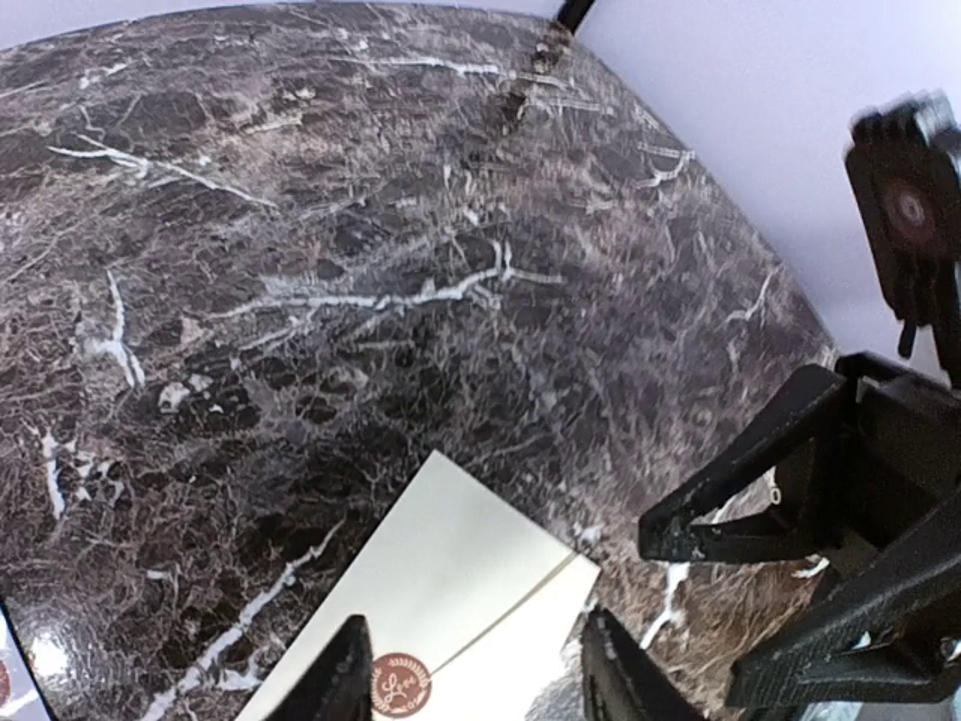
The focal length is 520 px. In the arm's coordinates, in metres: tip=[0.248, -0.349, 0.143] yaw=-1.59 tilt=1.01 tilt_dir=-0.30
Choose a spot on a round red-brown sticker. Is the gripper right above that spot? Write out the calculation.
Round red-brown sticker: at (401, 679)
Where the gripper would land: (353, 633)
Gap right in the image: about 0.021 m
Gap up in the image: about -0.020 m
Image right, in the arm's axes = (cos(yaw), sin(yaw)) = (cos(-1.59), sin(-1.59)) = (-0.019, -1.000)
Image up, in the arm's axes = (-sin(yaw), cos(yaw)) = (1.000, -0.019)
Move = gap right * image right + gap up * image up = 0.021 * (-0.019, -1.000) + (-0.020) * (1.000, -0.019) = (-0.020, -0.021) m
New position = tip + move = (0.248, -0.349) + (-0.020, -0.021) = (0.228, -0.370) m
Length of the move = sqrt((-0.020)^2 + (-0.021)^2) = 0.029 m
Lined up (within 0.02 m)? 0.029 >= 0.02, so no
